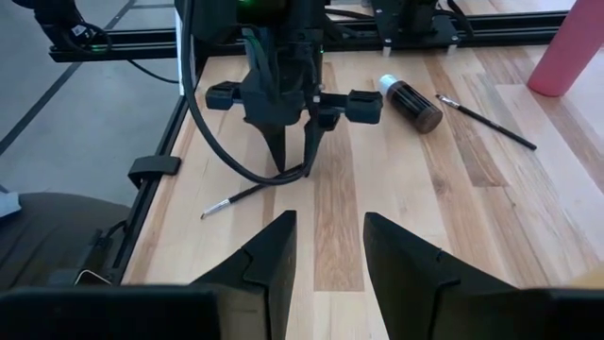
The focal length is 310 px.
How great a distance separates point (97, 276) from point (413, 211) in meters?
0.306

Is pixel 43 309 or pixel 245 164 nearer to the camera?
pixel 43 309

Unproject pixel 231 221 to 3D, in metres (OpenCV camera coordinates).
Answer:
(-0.075, 0.054, 0.329)

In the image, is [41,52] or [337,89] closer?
[337,89]

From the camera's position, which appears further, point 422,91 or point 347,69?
point 347,69

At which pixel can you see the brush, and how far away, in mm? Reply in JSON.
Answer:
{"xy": [247, 195], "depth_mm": 349}

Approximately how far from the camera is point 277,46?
0.875ft

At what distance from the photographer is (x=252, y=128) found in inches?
16.43

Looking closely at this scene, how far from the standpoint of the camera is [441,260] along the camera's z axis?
0.070 meters

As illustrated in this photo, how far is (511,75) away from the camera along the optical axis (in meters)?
0.463

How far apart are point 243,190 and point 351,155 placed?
0.138m

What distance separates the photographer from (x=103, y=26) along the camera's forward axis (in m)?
2.432

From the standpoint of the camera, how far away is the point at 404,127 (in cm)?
40.5

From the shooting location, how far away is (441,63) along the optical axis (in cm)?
49.0

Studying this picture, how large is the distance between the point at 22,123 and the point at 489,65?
2.296 meters

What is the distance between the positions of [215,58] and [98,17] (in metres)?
2.751

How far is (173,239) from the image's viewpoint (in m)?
0.319

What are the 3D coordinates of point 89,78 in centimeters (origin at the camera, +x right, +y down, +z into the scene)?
(-140.3, -60.7, 200.6)
